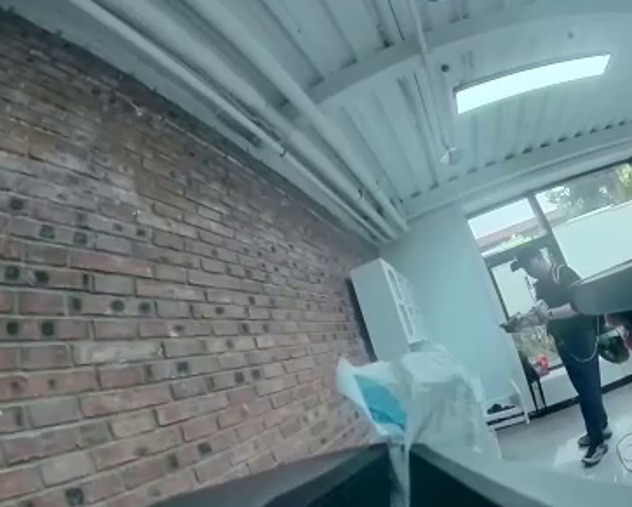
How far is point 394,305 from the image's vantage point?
1.629m

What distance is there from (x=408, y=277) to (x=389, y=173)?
110.6 centimetres

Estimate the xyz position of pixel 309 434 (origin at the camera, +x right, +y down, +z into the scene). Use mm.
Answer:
(-63, 702, 902)

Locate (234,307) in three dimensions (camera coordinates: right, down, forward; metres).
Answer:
(-0.299, 0.185, 0.961)

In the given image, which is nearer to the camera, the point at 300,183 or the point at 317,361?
the point at 317,361

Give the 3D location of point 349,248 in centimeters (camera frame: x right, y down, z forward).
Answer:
(27.3, -4.8, 225.1)

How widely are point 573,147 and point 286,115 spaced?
304.2cm

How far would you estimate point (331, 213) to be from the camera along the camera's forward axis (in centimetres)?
226.4

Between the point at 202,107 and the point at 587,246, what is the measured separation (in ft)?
12.011

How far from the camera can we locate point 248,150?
5.042 ft

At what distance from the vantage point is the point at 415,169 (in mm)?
2480

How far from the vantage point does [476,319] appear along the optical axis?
222.7 cm

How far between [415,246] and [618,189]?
274.9 cm

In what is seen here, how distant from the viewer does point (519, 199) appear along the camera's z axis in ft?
8.456

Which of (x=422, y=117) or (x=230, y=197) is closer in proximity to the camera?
(x=230, y=197)

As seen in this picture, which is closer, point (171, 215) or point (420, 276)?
point (171, 215)

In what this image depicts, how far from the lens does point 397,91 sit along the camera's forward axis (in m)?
1.680

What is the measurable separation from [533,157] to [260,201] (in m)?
2.878

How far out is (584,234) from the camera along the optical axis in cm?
207.9

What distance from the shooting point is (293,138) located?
4.860 feet

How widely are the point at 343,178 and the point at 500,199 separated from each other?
80.51 inches
